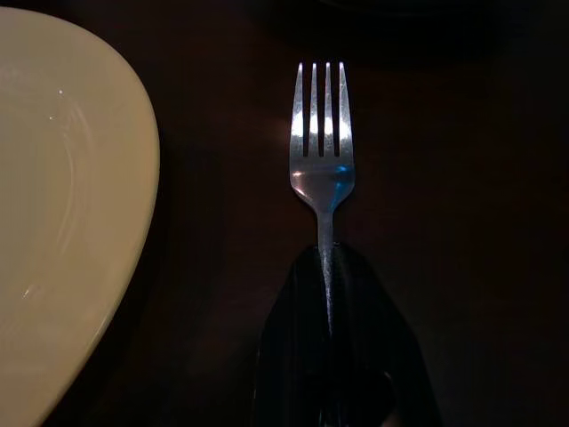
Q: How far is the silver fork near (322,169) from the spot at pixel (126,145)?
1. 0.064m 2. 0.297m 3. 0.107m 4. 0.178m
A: 1
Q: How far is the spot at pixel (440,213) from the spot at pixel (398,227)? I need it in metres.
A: 0.015m
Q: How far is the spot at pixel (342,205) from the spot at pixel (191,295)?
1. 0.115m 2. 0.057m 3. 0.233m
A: 2
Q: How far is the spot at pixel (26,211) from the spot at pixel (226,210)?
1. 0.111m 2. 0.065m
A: 2
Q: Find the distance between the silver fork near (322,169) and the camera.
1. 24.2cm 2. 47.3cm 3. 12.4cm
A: 3
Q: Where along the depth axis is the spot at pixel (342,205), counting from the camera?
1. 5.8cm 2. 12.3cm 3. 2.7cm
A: 2
